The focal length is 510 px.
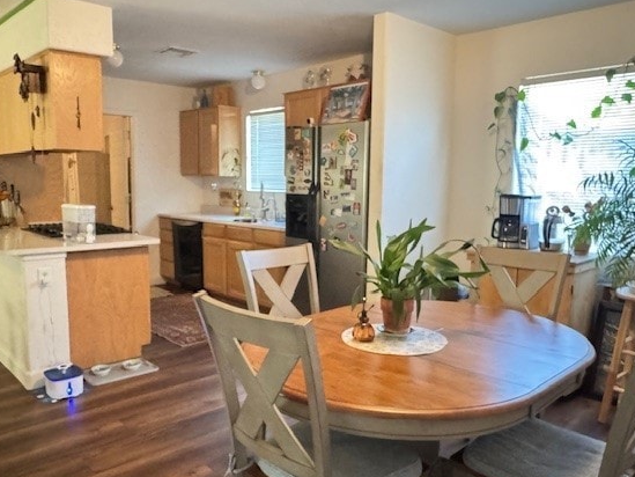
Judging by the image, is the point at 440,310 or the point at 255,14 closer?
the point at 440,310

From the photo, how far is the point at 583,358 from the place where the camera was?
1.67 m

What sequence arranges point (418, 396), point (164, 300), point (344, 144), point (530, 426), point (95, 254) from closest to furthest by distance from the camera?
point (418, 396) < point (530, 426) < point (95, 254) < point (344, 144) < point (164, 300)

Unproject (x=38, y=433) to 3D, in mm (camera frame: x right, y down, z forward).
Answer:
(-1437, 1005, 2578)

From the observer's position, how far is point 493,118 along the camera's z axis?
387cm

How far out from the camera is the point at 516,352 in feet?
5.64

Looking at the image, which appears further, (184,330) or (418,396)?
(184,330)

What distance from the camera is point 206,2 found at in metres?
3.28

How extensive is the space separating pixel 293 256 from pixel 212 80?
4191 mm

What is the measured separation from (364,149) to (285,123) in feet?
4.87

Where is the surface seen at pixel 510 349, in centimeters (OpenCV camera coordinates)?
(66, 38, 175)

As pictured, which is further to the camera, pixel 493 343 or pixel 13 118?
pixel 13 118

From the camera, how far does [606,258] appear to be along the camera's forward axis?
9.79 feet

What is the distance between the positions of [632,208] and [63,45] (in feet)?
11.5

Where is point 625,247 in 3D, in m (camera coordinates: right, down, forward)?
(1.71, 0.05, 2.86)

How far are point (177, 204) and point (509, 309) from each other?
4876 millimetres

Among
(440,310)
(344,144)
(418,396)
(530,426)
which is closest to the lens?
(418,396)

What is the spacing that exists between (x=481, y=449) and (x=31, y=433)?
7.34ft

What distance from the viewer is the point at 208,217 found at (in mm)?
5802

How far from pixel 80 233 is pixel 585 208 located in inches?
133

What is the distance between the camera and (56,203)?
4579 mm

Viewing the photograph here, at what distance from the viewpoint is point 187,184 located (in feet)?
21.1

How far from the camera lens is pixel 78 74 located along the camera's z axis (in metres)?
3.32
